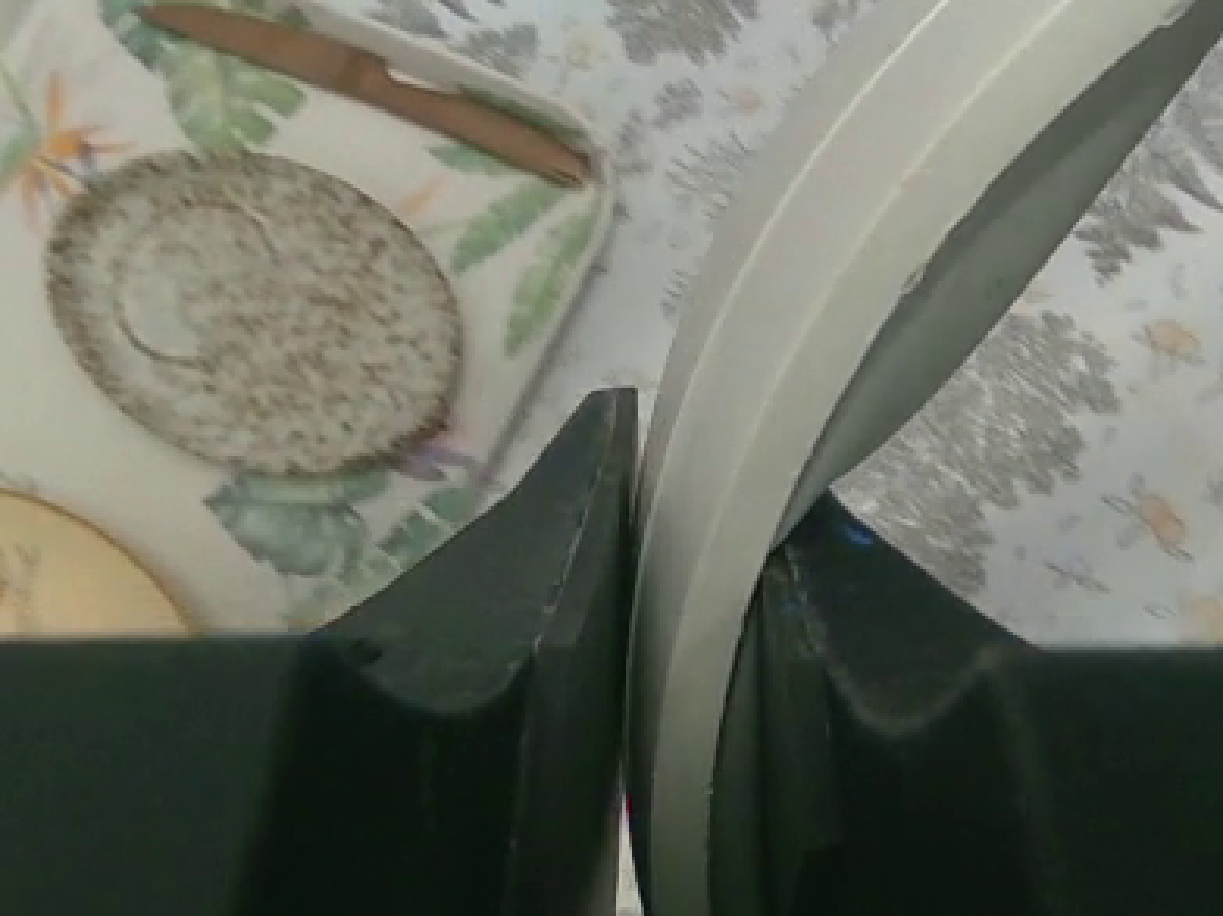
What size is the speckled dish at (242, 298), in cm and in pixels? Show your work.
True size ≈ 15.9 cm
Opposite edges: (54, 314), (458, 314)
Size in pixels = 458 − 54 = 404 px
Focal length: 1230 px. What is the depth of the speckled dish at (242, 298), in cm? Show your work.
Depth = focal length × true size / size in pixels = 1230 × 15.9 / 404 = 48.4 cm
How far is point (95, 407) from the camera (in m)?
0.47
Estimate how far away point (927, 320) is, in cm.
10.3
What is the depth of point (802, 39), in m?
0.48
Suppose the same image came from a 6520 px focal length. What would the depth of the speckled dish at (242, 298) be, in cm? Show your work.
Depth = focal length × true size / size in pixels = 6520 × 15.9 / 404 = 256.6 cm
